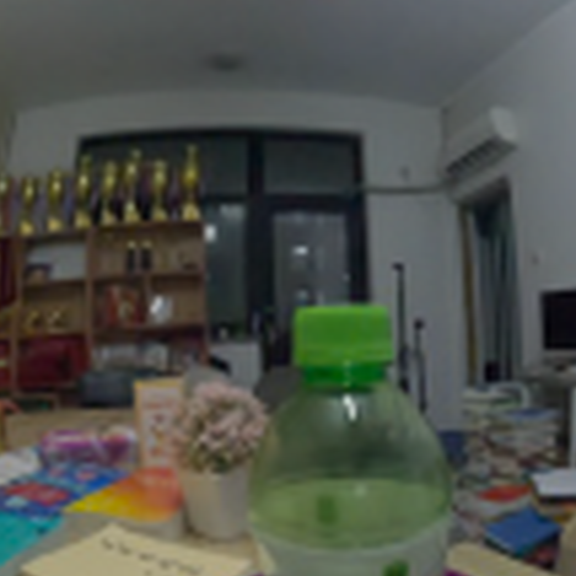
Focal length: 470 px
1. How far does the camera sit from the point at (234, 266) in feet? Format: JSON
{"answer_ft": 11.6}
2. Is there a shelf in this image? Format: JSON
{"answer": true}
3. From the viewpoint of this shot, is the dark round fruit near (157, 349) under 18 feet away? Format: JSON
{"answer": null}
